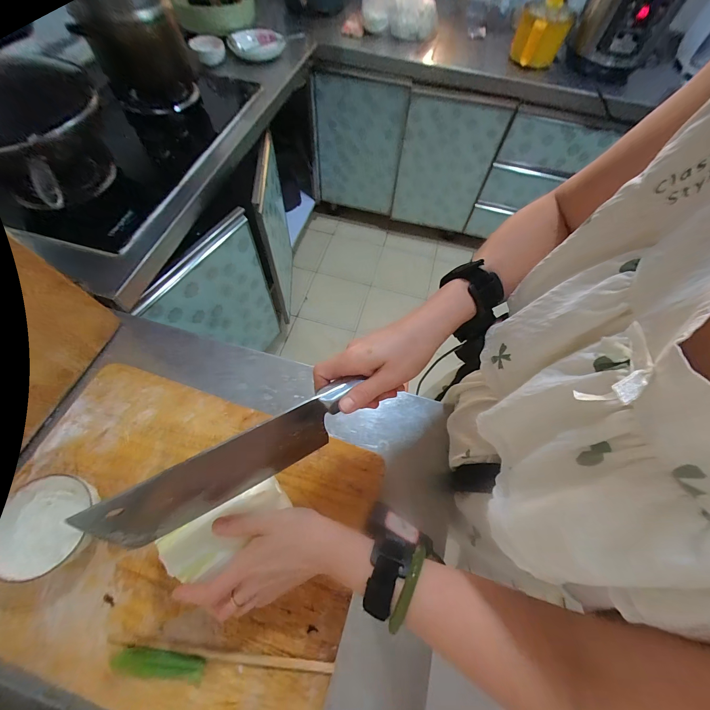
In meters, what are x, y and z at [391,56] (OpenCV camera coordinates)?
(0.146, -1.189, 1.218)

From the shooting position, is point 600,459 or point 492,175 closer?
point 600,459

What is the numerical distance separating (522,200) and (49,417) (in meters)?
1.76

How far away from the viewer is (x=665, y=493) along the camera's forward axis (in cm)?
14.5

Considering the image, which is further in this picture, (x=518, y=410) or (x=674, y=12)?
(x=674, y=12)

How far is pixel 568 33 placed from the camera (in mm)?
1184

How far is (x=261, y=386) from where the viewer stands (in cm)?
49.5

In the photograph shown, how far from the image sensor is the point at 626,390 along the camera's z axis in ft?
0.51

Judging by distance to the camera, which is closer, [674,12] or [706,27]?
[674,12]

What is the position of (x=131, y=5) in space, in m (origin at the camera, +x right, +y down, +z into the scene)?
(-0.502, -0.784, 0.688)

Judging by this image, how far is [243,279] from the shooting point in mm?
943

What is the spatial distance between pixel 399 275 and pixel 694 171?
1663 millimetres

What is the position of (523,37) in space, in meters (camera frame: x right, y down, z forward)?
(0.630, -1.192, 1.148)

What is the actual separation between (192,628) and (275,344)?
3.537 feet

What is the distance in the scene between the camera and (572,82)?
46.71 inches

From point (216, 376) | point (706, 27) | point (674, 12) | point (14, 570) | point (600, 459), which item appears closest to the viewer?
point (600, 459)

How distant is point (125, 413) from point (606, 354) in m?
0.54

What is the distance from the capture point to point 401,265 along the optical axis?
177.8cm

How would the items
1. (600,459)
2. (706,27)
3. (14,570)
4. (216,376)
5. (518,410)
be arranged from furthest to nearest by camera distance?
1. (706,27)
2. (216,376)
3. (14,570)
4. (518,410)
5. (600,459)

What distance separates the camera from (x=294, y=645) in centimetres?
32.9

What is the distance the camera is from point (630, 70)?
3.881 feet

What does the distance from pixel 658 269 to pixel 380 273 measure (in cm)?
166.1

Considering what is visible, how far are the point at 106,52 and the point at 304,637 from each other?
4.216 ft
